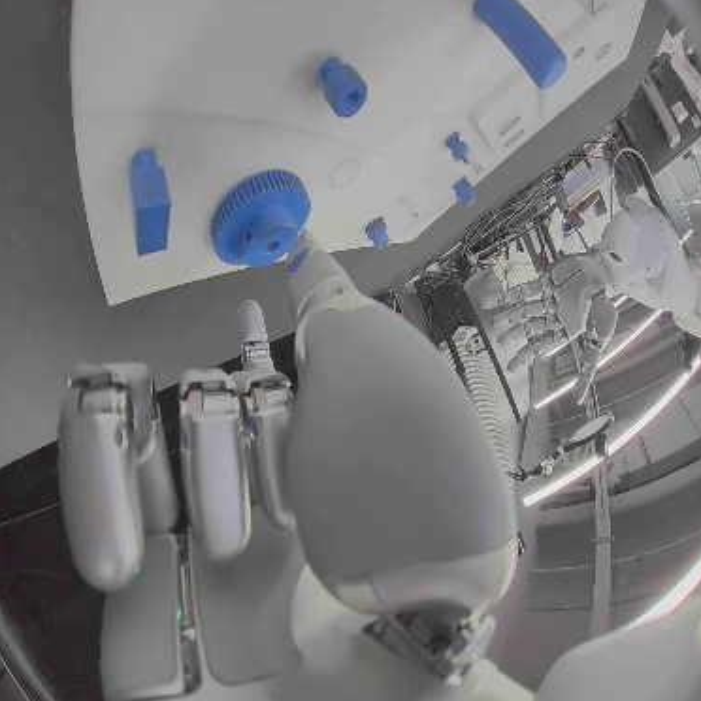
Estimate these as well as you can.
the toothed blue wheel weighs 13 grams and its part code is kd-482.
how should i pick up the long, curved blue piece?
grip it gently around the middle so it stays balanced and doesn't slip.
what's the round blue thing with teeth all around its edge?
it's a gear with a raised hub in the middle.
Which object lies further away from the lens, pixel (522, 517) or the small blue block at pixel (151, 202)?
pixel (522, 517)
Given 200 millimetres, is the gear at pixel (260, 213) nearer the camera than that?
yes
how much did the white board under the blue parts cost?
can't tell from the photo.
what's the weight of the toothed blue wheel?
it weighs 13 grams.
